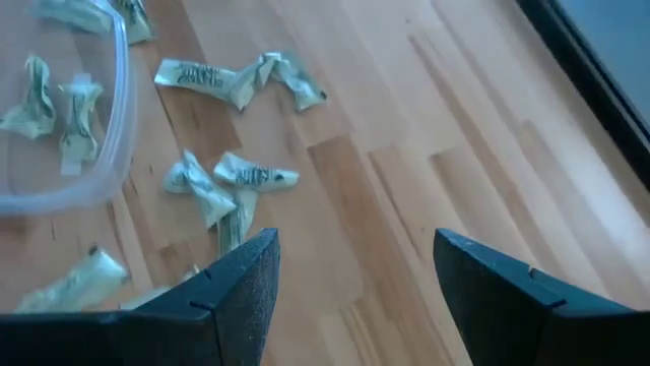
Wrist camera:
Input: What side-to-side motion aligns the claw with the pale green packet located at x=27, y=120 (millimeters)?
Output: left by 223 mm
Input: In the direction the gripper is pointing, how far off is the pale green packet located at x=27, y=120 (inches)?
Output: 5 in
